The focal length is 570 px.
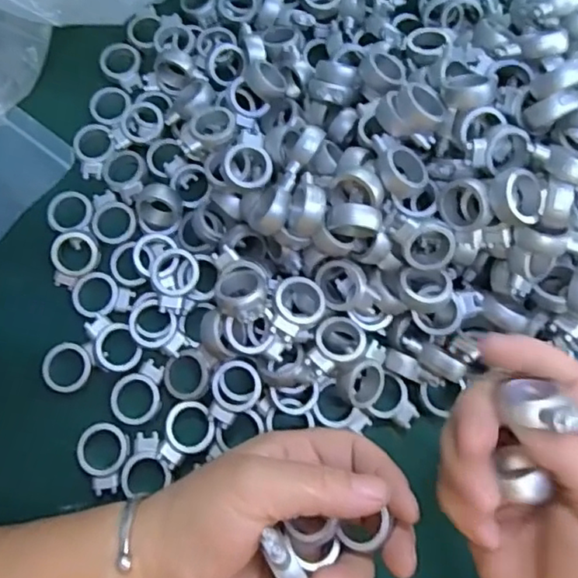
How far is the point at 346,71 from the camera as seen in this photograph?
31.4 centimetres

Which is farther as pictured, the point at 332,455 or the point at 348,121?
the point at 348,121

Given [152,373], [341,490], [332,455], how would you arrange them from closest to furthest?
[341,490] → [332,455] → [152,373]

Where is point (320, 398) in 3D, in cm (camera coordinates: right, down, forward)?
(1.6, 5.7, 32.9)

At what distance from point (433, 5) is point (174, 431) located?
304 mm

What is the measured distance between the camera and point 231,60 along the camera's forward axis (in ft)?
1.132

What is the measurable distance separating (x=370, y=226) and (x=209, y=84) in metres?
0.133

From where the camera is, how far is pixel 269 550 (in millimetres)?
249

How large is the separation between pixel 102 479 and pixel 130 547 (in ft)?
0.207

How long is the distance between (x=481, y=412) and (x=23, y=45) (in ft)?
1.032

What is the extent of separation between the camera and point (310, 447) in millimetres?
286

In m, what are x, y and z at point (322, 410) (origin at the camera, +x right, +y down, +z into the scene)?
(0.017, 0.063, 0.328)

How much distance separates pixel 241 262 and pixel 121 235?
3.13 inches

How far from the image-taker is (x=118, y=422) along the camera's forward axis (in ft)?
1.029

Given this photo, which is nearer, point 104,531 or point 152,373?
point 104,531

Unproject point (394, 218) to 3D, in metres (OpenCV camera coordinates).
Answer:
(0.052, -0.037, 0.289)

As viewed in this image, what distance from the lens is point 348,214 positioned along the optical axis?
10.97 inches

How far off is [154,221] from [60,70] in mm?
119

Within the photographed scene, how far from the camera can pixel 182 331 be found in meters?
0.318

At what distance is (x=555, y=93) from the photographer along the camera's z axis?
27.3 centimetres

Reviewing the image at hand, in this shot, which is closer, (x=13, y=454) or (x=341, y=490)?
(x=341, y=490)

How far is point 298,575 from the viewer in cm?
25.2

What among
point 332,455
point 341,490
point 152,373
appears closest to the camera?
point 341,490
